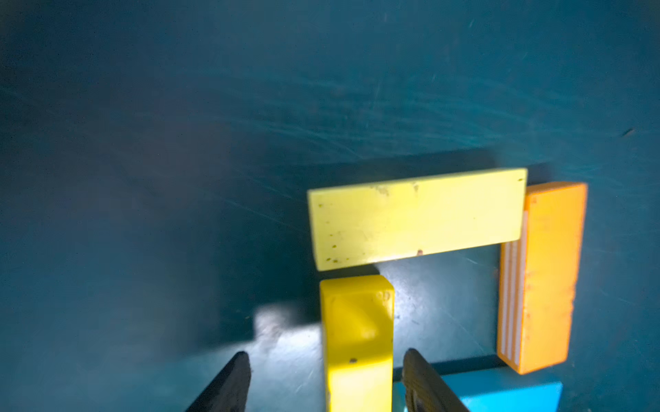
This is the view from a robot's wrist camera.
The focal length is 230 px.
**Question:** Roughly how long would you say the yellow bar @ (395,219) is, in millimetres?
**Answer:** Best guess, 91 mm.

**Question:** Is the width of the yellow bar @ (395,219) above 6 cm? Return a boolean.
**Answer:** False

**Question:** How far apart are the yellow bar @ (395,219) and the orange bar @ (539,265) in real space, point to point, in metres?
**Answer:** ~0.075 m

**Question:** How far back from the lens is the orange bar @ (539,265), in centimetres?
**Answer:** Estimated at 10.6 cm.

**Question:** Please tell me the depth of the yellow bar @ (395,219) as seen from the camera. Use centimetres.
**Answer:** I'd estimate 9.2 cm.

